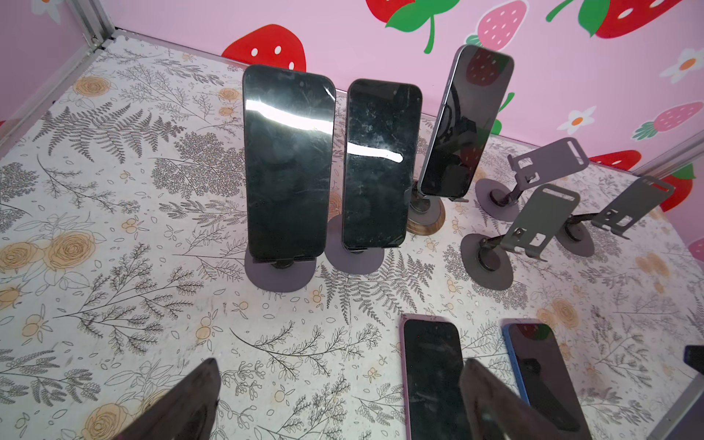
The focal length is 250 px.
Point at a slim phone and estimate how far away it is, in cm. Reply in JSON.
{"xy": [289, 99], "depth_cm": 19.1}
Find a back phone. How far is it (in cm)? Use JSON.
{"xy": [431, 350], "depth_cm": 27.5}
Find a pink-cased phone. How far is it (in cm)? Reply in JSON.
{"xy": [407, 316], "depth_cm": 29.8}
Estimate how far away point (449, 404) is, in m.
0.26
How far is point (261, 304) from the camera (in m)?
0.27
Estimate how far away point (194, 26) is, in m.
0.43
